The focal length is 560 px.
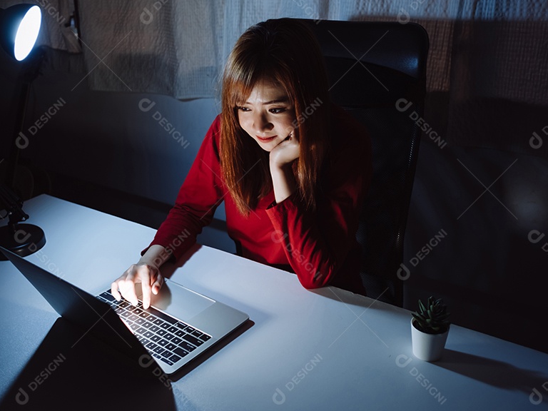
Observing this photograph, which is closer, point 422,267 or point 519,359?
point 519,359

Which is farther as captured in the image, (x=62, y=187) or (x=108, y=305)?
(x=62, y=187)

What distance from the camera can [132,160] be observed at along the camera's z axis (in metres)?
2.72

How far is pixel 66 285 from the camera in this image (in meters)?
0.90

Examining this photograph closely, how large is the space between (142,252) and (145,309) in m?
0.22

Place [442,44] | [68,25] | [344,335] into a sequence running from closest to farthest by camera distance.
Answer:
[344,335] → [442,44] → [68,25]

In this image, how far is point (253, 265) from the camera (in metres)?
1.32

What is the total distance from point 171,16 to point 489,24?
1207mm

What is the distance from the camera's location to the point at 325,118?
1275 mm

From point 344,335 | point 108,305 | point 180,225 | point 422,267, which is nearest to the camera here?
point 108,305

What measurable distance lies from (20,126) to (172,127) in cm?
79

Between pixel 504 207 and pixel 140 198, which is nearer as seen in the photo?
pixel 504 207

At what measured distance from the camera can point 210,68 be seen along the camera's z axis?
7.22ft

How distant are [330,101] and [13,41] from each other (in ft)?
2.51

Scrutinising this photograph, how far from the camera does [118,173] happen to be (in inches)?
111

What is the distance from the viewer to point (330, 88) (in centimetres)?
140

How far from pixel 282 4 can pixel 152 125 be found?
3.02 feet

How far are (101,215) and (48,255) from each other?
0.83ft

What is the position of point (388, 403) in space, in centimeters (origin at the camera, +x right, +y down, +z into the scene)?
(18, 31, 91)

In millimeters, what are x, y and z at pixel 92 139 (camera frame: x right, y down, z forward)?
(-949, -345, 2835)

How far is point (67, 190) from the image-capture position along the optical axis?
3090 millimetres

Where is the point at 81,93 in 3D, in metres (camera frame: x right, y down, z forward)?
(-0.98, -0.57, 2.75)

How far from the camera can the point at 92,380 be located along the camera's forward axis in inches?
37.5
